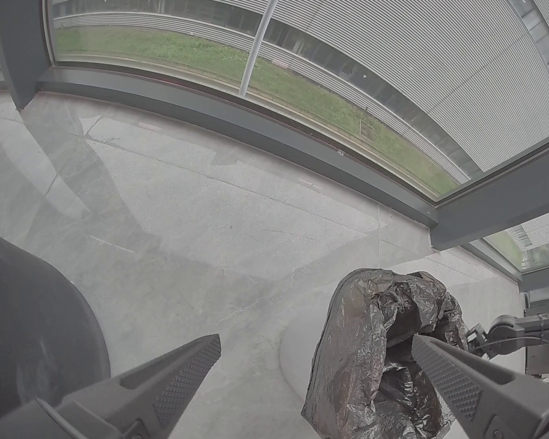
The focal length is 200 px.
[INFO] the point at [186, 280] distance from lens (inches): 13
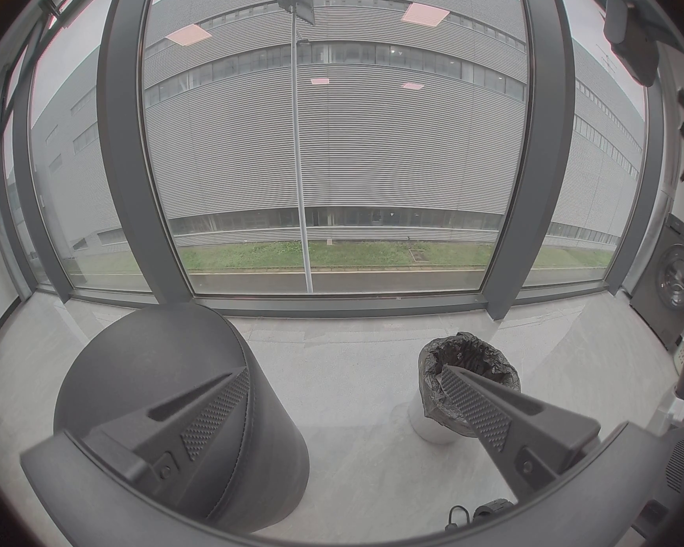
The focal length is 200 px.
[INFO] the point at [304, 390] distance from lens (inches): 23
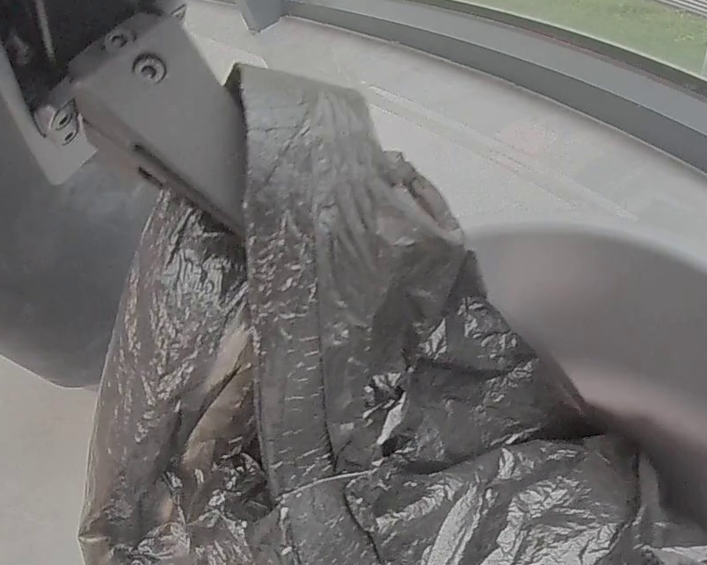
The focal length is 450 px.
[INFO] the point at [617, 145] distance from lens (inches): 19
